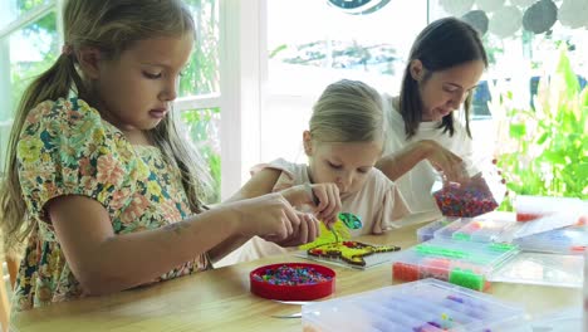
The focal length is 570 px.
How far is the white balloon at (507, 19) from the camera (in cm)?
245.9
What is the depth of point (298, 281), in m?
0.80
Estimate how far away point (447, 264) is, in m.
0.91
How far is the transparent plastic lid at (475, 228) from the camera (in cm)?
114.9
